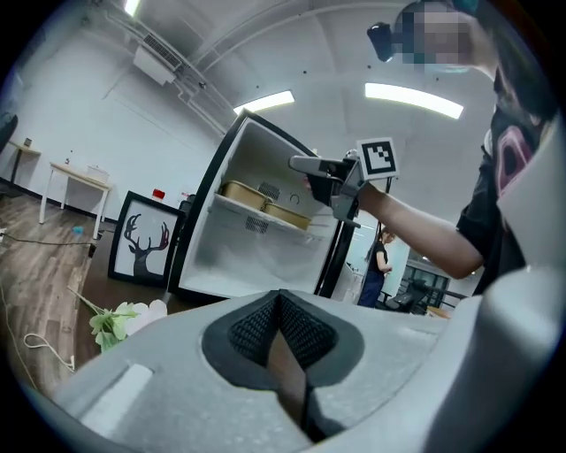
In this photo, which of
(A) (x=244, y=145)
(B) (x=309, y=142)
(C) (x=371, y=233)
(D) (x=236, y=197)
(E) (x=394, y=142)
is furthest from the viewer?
(C) (x=371, y=233)

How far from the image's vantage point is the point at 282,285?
473mm

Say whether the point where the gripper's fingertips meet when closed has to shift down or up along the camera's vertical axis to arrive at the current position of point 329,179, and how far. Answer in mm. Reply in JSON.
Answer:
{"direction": "up", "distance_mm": 138}

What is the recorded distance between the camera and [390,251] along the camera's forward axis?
3.983m

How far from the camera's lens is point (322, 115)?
8.004ft

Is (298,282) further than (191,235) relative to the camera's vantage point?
Yes

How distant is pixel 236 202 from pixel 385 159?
1.036 feet

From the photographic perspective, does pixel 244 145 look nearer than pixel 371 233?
Yes

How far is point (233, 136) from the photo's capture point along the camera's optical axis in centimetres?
26.0

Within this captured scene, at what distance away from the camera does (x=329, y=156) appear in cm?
367.3

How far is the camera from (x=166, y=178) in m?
2.235

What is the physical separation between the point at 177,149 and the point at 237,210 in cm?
319.5

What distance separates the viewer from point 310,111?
8.028 ft

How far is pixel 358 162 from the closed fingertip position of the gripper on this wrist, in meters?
0.212

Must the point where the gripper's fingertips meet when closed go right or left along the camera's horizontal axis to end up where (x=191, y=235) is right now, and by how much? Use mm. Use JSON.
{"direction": "left", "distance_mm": 188}

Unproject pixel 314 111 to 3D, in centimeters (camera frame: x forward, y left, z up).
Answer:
(239.3, -75.6, 253.0)

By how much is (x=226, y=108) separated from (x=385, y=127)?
3.516m

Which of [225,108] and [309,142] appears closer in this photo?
[225,108]

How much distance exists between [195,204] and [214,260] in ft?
0.854

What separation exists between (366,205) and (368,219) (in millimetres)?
4988

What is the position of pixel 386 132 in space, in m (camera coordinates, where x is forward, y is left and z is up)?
(2.123, -2.346, 2.040)

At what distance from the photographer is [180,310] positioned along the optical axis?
0.223m

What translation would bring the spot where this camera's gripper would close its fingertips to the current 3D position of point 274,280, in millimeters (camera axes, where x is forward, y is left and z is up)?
(391, 31, -164)

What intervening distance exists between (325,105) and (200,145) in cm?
294.5

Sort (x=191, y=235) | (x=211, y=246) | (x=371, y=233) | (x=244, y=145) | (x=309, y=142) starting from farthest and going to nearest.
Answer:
1. (x=371, y=233)
2. (x=309, y=142)
3. (x=211, y=246)
4. (x=244, y=145)
5. (x=191, y=235)

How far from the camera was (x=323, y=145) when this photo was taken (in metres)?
3.365

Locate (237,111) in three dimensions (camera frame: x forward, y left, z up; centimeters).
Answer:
(200.5, 80.4, 212.2)
